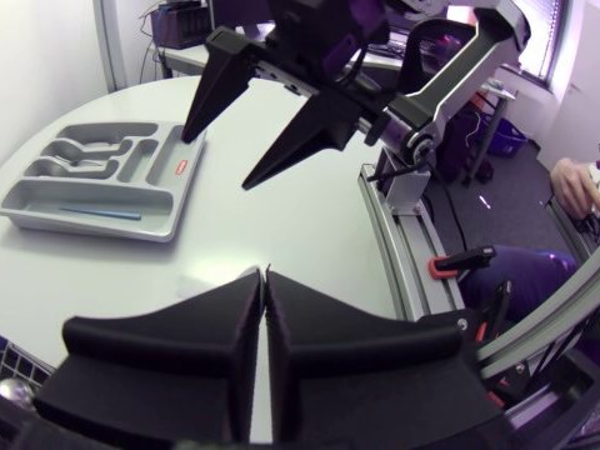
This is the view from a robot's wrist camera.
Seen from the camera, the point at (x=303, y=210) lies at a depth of 43.0 centimeters.
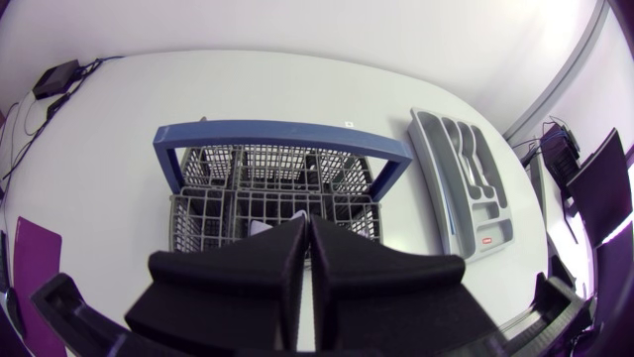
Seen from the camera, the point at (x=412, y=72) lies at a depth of 68.1 centimeters.
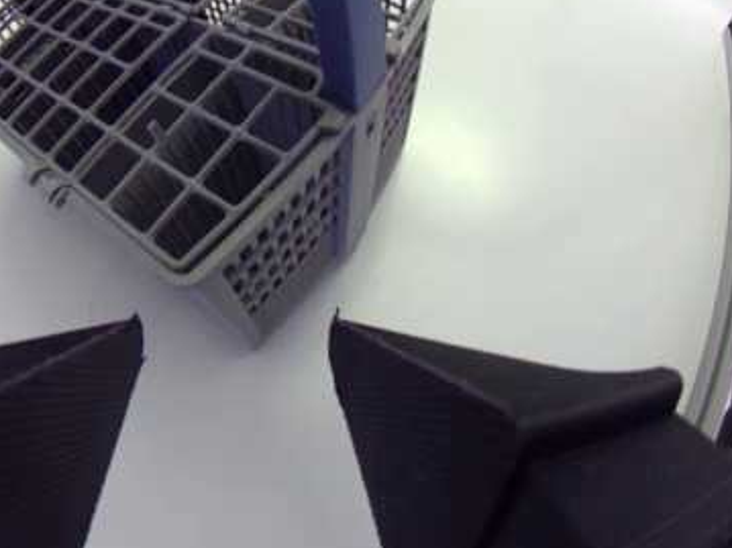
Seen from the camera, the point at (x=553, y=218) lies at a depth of 25.0 centimeters.
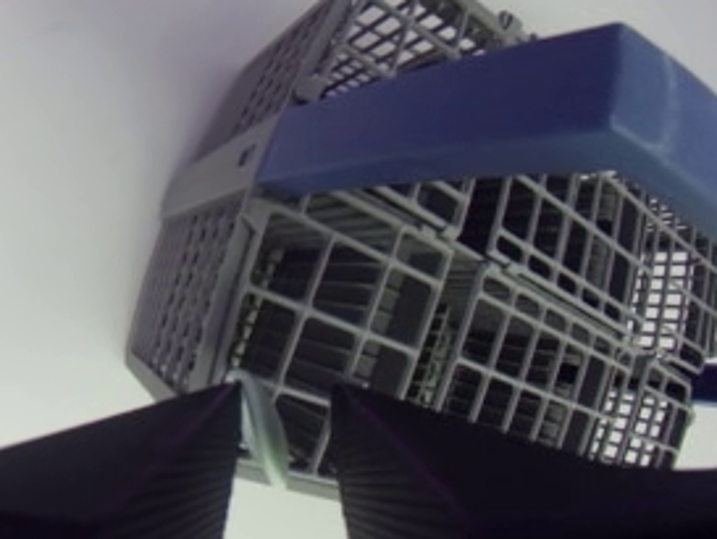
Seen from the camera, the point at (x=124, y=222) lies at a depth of 22.8 centimeters.
